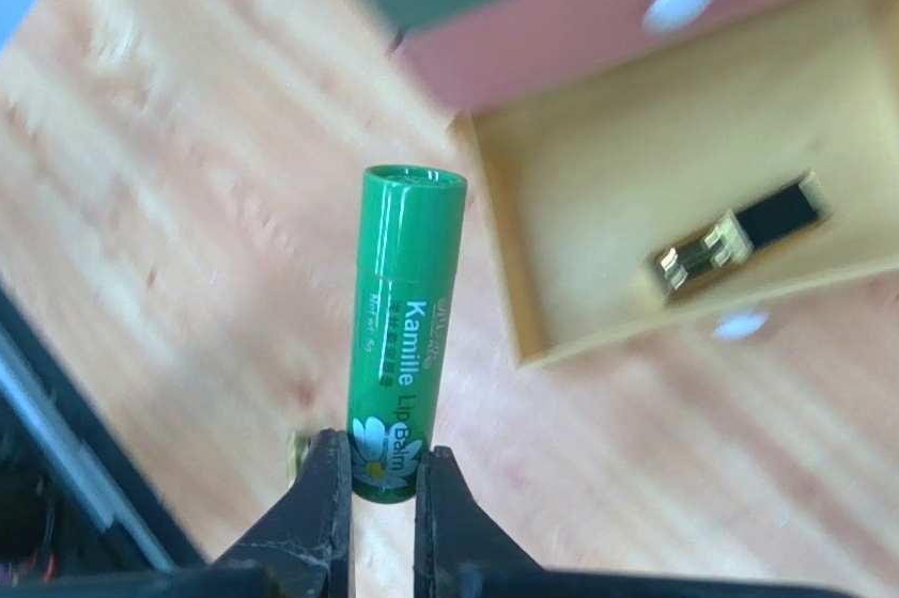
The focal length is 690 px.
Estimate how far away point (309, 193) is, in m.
0.40
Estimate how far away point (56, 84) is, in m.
0.47
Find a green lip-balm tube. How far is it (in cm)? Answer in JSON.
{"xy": [412, 193], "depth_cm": 11.5}
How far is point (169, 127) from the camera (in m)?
0.44
